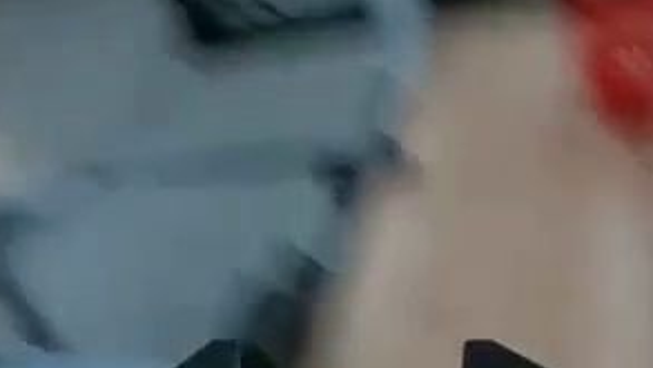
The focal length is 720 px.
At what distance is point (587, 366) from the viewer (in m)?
0.32

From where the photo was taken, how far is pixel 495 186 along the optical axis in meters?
0.43

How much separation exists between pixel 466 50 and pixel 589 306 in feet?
0.88

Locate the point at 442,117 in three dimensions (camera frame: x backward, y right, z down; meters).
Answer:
(-0.504, 0.078, -0.044)

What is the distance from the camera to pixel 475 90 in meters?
0.52

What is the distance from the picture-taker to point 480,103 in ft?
1.65

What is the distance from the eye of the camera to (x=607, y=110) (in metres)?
0.46

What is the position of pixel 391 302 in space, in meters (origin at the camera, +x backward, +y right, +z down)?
(-0.383, 0.034, 0.063)

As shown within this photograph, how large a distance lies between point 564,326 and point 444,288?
64mm

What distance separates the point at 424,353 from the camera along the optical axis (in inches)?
13.80

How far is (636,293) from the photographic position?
34.7cm

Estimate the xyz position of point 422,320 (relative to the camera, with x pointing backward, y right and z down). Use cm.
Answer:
(-36.7, 4.8, 6.9)

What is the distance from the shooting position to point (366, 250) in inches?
16.50

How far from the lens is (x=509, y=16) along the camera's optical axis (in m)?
0.59
